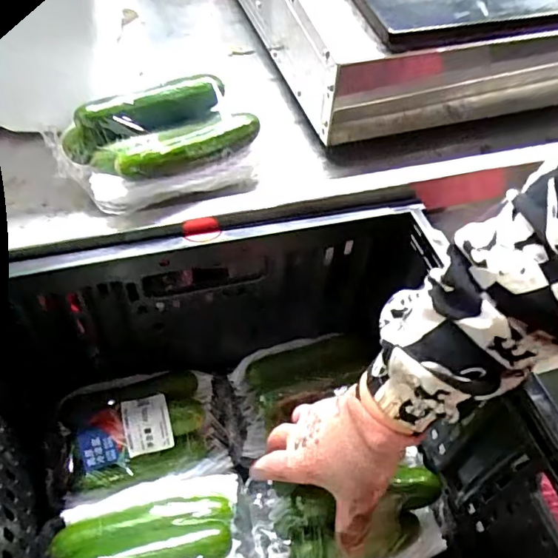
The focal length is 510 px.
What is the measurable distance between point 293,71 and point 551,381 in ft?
1.434

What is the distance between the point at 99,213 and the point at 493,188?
0.344 metres

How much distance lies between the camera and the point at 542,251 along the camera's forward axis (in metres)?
0.290

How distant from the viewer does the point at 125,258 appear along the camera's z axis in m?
0.408

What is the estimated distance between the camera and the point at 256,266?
45.8 cm

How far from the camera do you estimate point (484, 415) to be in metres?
0.316

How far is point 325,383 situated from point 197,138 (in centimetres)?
26.4

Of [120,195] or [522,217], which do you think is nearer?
[522,217]

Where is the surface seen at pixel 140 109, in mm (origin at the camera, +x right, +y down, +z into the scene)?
(-112, -138, 418)

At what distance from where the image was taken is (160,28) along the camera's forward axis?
67.3 centimetres

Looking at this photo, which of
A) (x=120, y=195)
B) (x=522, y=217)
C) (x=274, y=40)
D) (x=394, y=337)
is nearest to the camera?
(x=522, y=217)

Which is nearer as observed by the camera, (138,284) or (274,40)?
(138,284)

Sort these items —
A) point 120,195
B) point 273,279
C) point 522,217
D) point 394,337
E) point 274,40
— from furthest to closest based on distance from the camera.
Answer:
point 274,40 > point 273,279 > point 120,195 > point 394,337 > point 522,217

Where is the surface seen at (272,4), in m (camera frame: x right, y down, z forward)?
(-0.007, -0.293, 0.548)

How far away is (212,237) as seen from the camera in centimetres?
42.0

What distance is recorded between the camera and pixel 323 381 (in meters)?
0.515

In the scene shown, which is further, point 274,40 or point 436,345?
point 274,40

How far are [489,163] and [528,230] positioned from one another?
0.660 ft

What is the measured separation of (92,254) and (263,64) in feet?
1.120

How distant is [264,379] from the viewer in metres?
0.537

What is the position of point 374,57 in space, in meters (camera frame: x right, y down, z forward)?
(0.083, -0.192, 0.445)

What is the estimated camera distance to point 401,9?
0.444 m

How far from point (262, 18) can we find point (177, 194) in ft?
0.988
